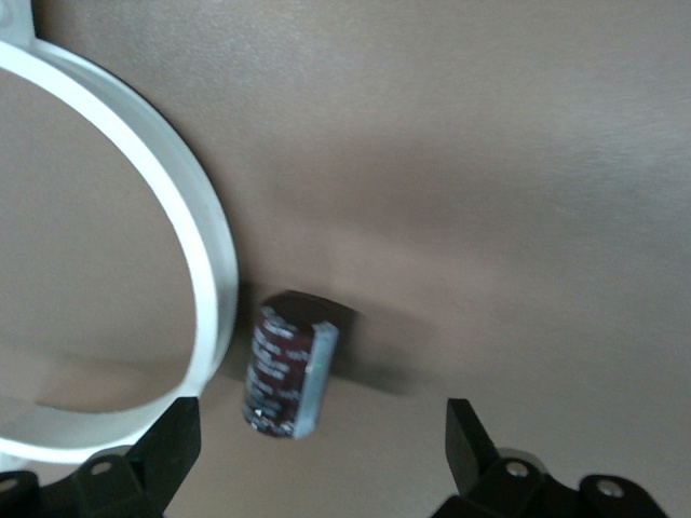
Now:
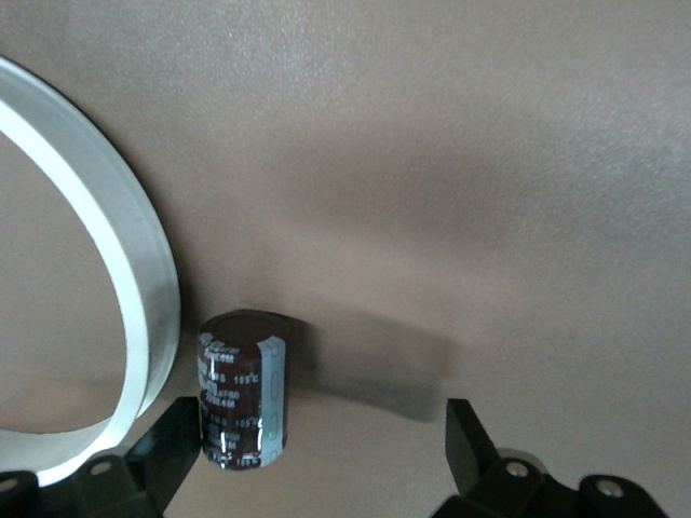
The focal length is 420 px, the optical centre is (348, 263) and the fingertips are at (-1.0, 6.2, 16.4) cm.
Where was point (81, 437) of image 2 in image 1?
[139, 415]
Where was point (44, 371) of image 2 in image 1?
[107, 355]
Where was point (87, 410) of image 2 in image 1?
[143, 391]
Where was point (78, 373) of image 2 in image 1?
[136, 355]
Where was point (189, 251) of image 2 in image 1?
[247, 239]
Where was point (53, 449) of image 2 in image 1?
[112, 426]
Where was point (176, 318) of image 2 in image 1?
[234, 302]
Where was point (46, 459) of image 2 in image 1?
[107, 434]
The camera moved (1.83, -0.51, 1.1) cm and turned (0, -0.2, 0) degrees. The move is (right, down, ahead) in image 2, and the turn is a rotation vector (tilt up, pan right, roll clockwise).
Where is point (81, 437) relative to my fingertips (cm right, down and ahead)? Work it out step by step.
Match in image 1: (139, 415)
Lens distortion: small
Without the rotation = (139, 415) rotated by (0, 0.2, 0) degrees = (141, 415)
Parallax in x = 141 - 81 = 60 px
Pixels from centre = 141 - 348 = -207 px
Depth = (focal length × move right - pixels from centre × move ahead) / parallax = (420 × 1.83 - (-207) × 1.1) / 60 = (768.6 - (-227.7)) / 60 = 996.3 / 60 = 16.6 cm
Right of the camera ≈ -10.7 cm
Down from the camera ≈ 7.0 cm
From the fingertips = (right, down, depth) - fingertips = (-10.7, 7.0, 16.6) - (-1.0, 6.2, 16.4) = (-9.7, 0.8, 0.2) cm
Would closing now pinch that exact spot? no
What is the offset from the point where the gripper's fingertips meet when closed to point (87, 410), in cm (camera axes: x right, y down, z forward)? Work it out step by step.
Match in image 1: (143, 391)
Lens distortion: small
Without the rotation = (143, 391) rotated by (0, 0.2, 0) degrees = (145, 391)
Parallax in x = 145 - 87 = 58 px
Pixels from centre = 145 - 348 = -203 px
Depth = (focal length × move right - pixels from centre × move ahead) / parallax = (420 × 1.83 - (-203) × 1.1) / 58 = (768.6 - (-223.3)) / 58 = 991.9 / 58 = 17.1 cm
Right of the camera ≈ -10.8 cm
Down from the camera ≈ 6.1 cm
From the fingertips = (right, down, depth) - fingertips = (-10.8, 6.1, 17.1) - (-1.0, 6.2, 16.4) = (-9.8, -0.1, 0.7) cm
Would closing now pinch that exact spot? no
